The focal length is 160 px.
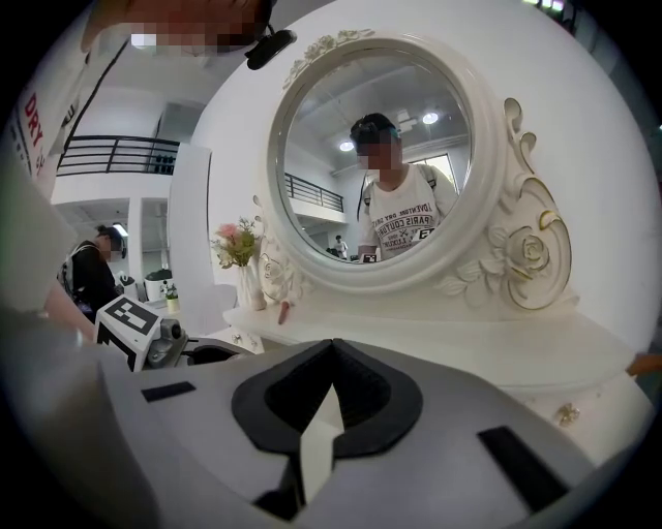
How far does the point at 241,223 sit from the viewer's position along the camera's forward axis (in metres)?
0.413

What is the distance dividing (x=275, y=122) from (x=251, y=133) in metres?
0.171

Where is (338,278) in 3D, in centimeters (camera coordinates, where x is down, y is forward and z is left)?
(2.9, 28.5, -1.2)

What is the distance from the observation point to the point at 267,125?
0.368 m

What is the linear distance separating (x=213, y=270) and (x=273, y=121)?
0.944 meters

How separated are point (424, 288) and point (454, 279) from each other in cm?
4.6

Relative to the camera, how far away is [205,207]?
871mm

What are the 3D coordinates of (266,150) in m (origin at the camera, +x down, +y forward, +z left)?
(-0.324, 0.376, 0.190)

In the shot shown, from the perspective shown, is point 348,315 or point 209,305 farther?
point 209,305

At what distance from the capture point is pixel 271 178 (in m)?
0.385

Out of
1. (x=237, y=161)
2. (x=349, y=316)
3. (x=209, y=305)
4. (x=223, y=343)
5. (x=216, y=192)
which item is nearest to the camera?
(x=223, y=343)

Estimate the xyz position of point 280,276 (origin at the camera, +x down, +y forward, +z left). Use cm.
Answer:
(3.6, 39.3, 13.3)

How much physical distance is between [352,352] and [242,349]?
18.5 cm

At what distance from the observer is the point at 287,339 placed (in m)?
0.232

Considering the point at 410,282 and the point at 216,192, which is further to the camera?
the point at 216,192

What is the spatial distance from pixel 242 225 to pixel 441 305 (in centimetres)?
50.7

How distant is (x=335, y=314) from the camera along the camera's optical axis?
0.312m

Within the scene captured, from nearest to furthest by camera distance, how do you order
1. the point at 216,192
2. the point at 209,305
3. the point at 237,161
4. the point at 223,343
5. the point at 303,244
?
the point at 223,343
the point at 303,244
the point at 237,161
the point at 216,192
the point at 209,305

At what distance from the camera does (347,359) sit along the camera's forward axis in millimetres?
78

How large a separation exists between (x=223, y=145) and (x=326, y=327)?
3.567 feet

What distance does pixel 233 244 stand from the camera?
423 mm

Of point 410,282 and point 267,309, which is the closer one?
point 410,282

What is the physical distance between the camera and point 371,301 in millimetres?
265
